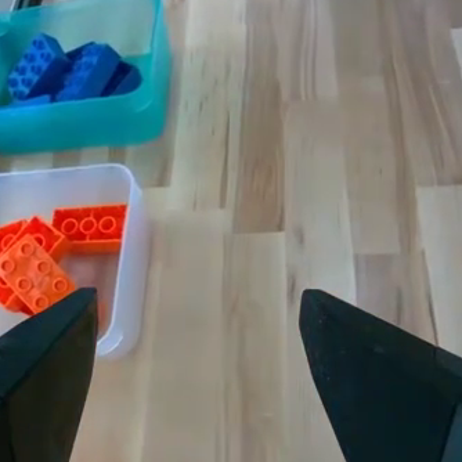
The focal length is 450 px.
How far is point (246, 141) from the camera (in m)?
0.360
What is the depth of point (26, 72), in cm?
41.4
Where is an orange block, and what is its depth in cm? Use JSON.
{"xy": [90, 224], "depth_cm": 34.3}
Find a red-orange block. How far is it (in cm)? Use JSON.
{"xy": [44, 238], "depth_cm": 32.1}
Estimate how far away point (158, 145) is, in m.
0.383
